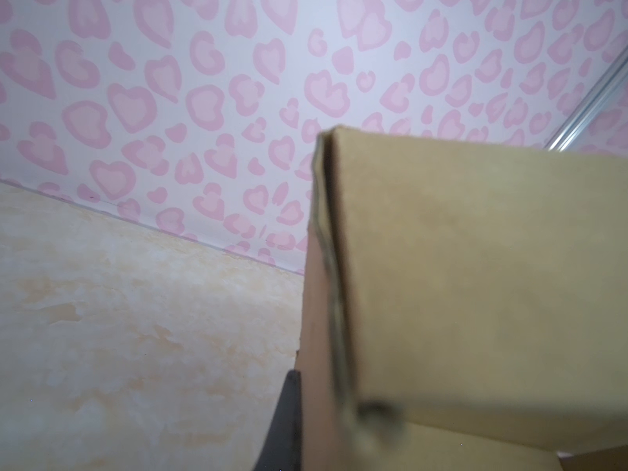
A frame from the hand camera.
[request] Is pixel [66, 410] in excess of 20 in from the lens? (yes/no)
[reply] no
[request] Is pixel [532, 41] further back in the scene than pixel [67, 141]? (yes/no)
[reply] yes
[request] Find the real distance, not the image one, between pixel [198, 221] and pixel [67, 339]. Measure in inches.
[reply] 12.2 in
